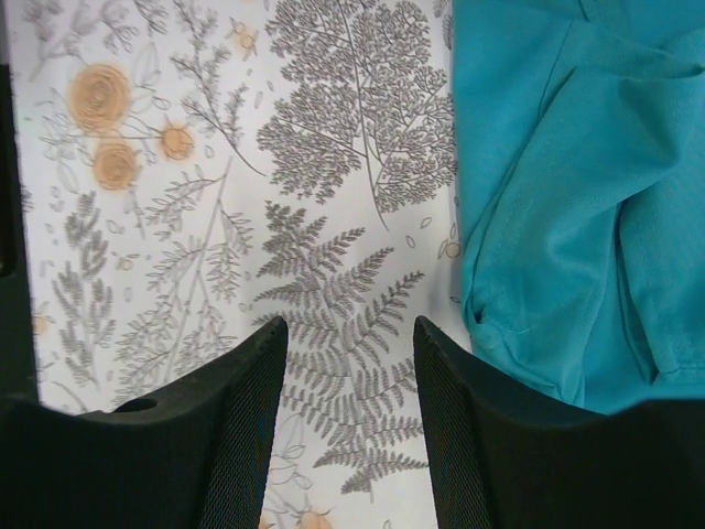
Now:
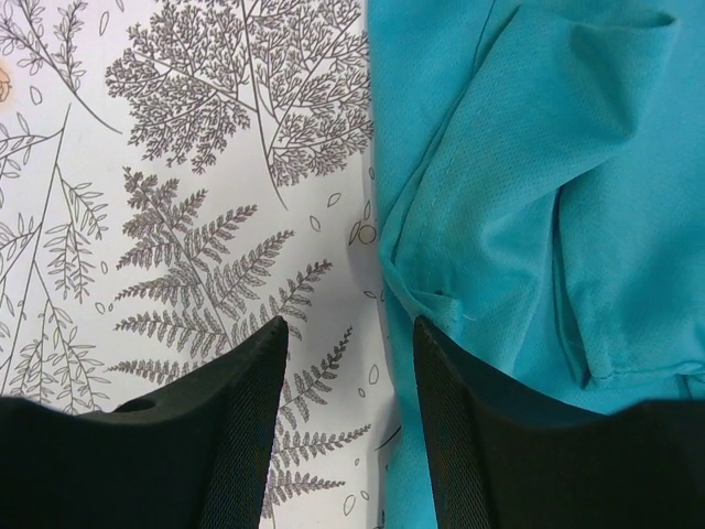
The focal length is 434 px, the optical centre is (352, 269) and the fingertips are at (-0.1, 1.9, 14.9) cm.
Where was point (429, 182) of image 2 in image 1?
[503, 205]
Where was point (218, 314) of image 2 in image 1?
[332, 314]
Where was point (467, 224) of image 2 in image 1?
[536, 236]
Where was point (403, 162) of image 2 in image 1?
[483, 191]
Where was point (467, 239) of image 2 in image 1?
[537, 248]
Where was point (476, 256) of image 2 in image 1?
[545, 262]
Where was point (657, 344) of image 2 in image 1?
out of view
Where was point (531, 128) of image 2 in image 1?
[588, 159]
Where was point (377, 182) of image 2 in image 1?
[461, 208]
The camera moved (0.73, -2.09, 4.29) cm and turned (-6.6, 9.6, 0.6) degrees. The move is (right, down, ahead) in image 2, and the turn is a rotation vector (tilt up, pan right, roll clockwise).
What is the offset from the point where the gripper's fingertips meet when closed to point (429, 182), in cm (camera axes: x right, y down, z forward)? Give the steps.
In image 1: (503, 205)
Lens distortion: small
With the camera's turn undone = (503, 205) rotated by (6.6, -9.6, -0.6) degrees = (427, 155)
Shift in y = 155 - 182 = -27 px
Pixels from centre = 155 - 269 = -114 px
Depth = (focal length * move down - pixels from centre * move ahead) / shift = (434 * (-2.09) - (-114) * 4.29) / (-27) = (-907.06 - (-489.06)) / (-27) = -418 / (-27) = 15.5 cm
Right of the camera = (x - centre x) * depth / focal length = (429 - 352) * 15.5 / 434 = 2.8 cm
Down from the camera = (y - centre y) * depth / focal length = (182 - 269) * 15.5 / 434 = -3.1 cm
Offset = (right, down, depth) - fingertips = (2.8, -3.1, 15.5) - (-0.1, 1.9, 14.9) = (2.9, -5.0, 0.6) cm
Between the fingers? no
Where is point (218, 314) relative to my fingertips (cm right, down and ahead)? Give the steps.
In image 1: (332, 314)
Lens distortion: small
With the camera's turn undone = (332, 314) rotated by (6.6, -9.6, -0.6) degrees = (258, 265)
Shift in y = 265 - 314 = -49 px
Pixels from centre = 265 - 269 = -4 px
Depth = (focal length * move down - pixels from centre * move ahead) / shift = (434 * (-2.09) - (-4) * 4.29) / (-49) = (-907.06 - (-17.16)) / (-49) = -889.9 / (-49) = 18.2 cm
Right of the camera = (x - centre x) * depth / focal length = (218 - 352) * 18.2 / 434 = -5.6 cm
Down from the camera = (y - centre y) * depth / focal length = (314 - 269) * 18.2 / 434 = 1.9 cm
Offset = (right, down, depth) - fingertips = (-5.6, 1.9, 18.2) - (-0.1, 1.9, 14.9) = (-5.5, 0.0, 3.3) cm
Between the fingers? no
